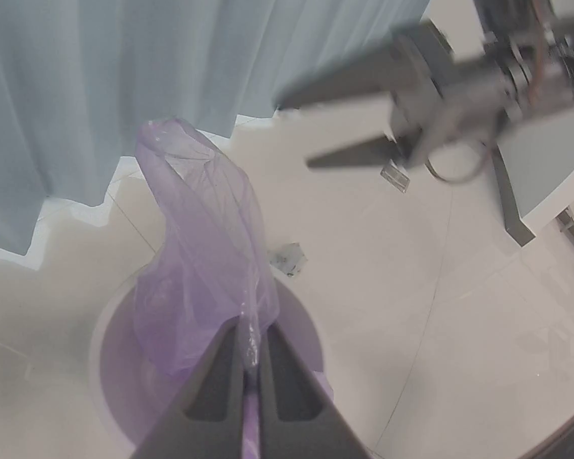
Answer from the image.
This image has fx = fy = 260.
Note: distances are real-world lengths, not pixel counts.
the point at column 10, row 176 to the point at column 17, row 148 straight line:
4.8 centimeters.
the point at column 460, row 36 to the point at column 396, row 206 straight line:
165.1 centimeters.
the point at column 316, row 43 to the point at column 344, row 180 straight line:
46.2 centimeters.
